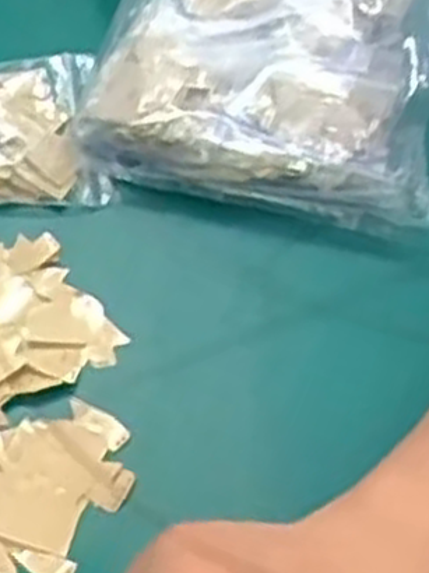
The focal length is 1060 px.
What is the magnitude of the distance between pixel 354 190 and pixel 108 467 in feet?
0.50

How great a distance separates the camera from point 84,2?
20.90 inches

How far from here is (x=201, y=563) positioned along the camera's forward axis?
253 mm

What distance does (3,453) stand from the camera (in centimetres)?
38.2

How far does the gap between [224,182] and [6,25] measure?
0.17 metres

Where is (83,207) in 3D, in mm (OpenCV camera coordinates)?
(-56, -33, 447)

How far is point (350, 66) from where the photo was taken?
0.45 metres

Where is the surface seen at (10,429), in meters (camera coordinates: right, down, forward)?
(-0.076, 0.053, 0.389)

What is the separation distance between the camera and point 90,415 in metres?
0.40

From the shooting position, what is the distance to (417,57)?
1.478 feet

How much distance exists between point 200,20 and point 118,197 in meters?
0.10

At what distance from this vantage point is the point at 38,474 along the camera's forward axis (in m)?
0.38

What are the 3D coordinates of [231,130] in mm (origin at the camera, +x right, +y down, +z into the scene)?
(6, -64, 441)

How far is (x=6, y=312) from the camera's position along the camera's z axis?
0.42 metres

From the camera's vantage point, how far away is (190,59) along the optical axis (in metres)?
0.46
